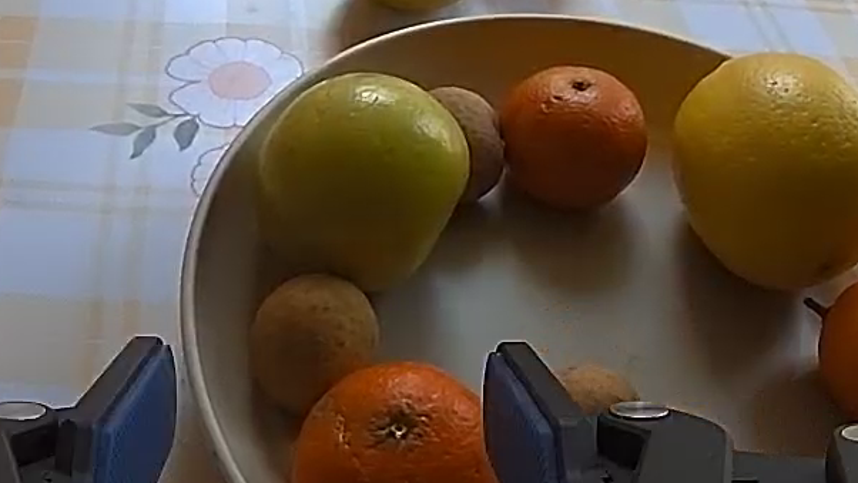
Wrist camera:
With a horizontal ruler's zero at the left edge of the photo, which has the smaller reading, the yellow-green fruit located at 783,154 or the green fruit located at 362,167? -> The green fruit.
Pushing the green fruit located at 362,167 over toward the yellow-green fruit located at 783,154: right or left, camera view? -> Right.
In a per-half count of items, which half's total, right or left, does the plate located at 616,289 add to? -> Right.
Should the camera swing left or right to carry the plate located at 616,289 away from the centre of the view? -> Left.
